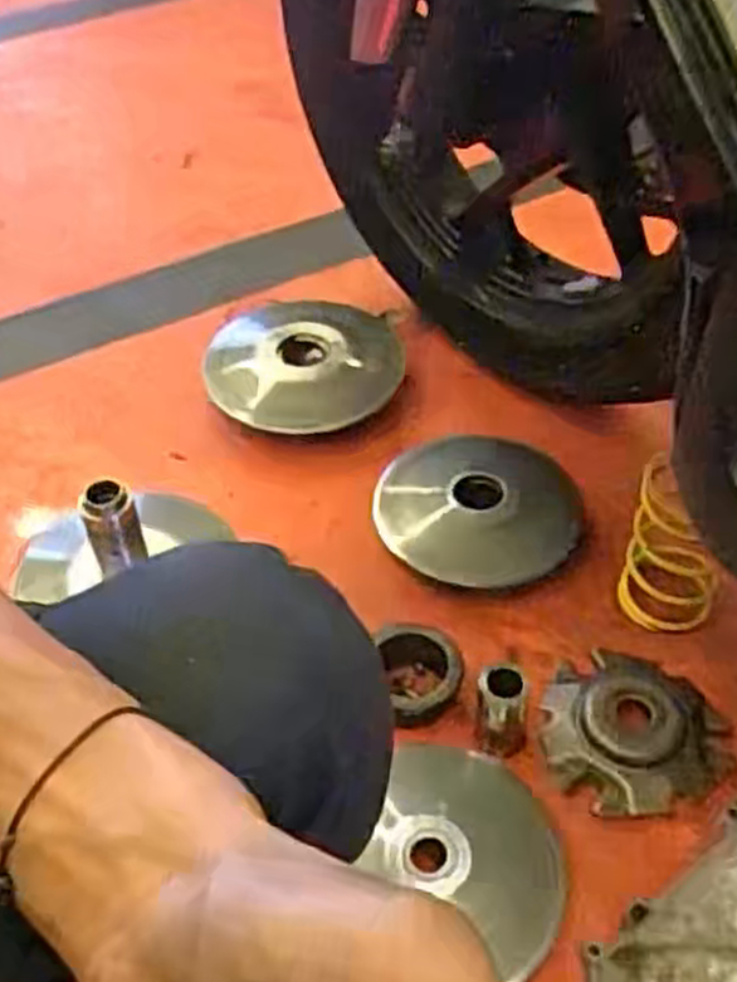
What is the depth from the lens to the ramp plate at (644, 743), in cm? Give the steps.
Edge pixels: (536, 733), (727, 733)
True size across the line of sight ≈ 12.4 cm
Size in the image = 727 − 536 = 191 px
Focal length ≈ 1000 px
Distance from the camera = focal length × true size ÷ size in the image = 1000 × 12.4 ÷ 191 = 64.9 cm
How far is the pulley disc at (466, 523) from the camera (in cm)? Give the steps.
Edge pixels: (371, 514), (584, 514)
True size across the line of sight ≈ 16.6 cm
Size in the image = 584 − 371 = 213 px
Distance from the camera = focal length × true size ÷ size in the image = 1000 × 16.6 ÷ 213 = 77.9 cm
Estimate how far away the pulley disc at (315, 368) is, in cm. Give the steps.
Edge pixels: (200, 368), (406, 368)
True size across the line of sight ≈ 18.8 cm
Size in the image = 406 − 200 = 206 px
Distance from the camera = focal length × true size ÷ size in the image = 1000 × 18.8 ÷ 206 = 91.3 cm
